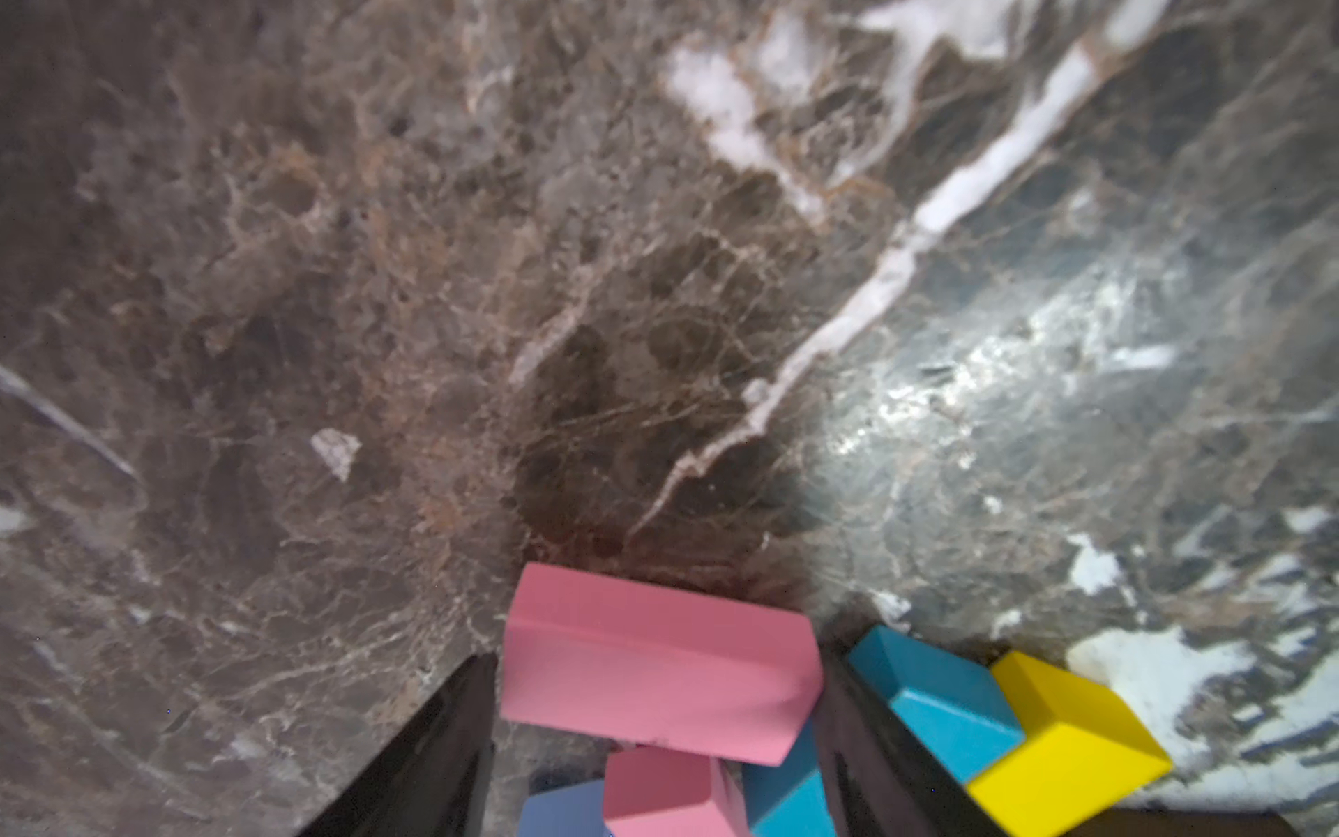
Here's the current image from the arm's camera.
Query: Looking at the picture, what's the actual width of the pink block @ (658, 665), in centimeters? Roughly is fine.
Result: roughly 3 cm
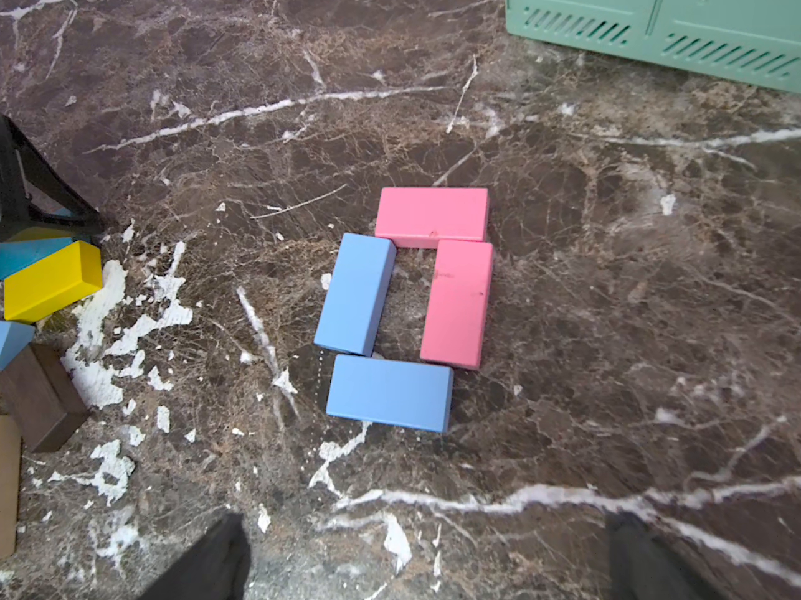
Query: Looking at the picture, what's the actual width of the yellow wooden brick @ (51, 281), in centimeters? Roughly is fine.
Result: roughly 3 cm
